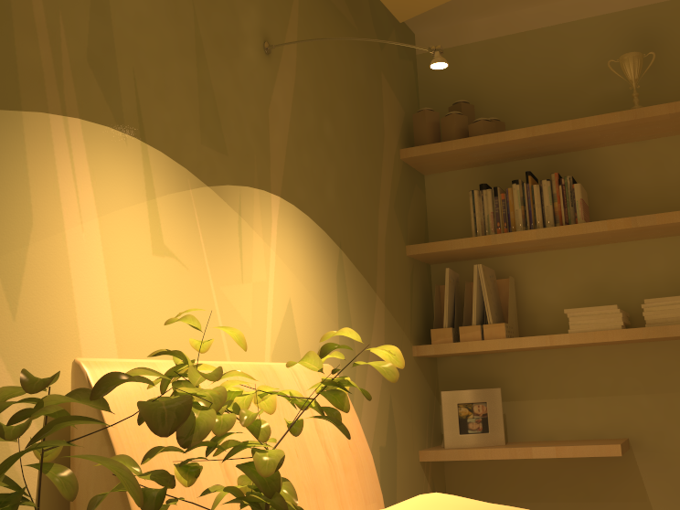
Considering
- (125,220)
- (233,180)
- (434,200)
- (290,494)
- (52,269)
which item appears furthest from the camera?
(434,200)

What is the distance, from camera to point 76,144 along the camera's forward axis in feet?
5.18

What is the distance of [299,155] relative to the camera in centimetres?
245

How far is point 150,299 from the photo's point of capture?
67.9 inches

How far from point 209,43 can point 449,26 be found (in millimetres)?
1817

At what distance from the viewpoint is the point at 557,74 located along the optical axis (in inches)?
132

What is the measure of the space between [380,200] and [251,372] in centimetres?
126

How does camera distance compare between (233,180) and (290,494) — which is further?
(233,180)

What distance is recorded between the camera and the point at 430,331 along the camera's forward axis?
316 cm

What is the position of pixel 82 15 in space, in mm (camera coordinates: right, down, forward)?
(-508, -475, 1638)

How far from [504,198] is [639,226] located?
21.2 inches

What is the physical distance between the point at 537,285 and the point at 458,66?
3.42 ft

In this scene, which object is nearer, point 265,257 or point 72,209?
point 72,209

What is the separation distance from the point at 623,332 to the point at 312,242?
1.20m

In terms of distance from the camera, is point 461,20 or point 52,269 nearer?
point 52,269

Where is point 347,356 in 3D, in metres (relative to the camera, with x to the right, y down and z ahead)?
(0.03, 0.33, 2.60)

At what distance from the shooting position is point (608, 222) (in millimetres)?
2905

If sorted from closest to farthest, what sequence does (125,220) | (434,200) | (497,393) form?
(125,220)
(497,393)
(434,200)

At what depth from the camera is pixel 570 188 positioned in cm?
305

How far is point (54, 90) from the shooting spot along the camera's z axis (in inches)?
60.7

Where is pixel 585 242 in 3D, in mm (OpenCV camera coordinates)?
(962, -48, 3128)

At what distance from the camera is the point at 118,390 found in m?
1.47

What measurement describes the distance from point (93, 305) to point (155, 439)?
11.2 inches
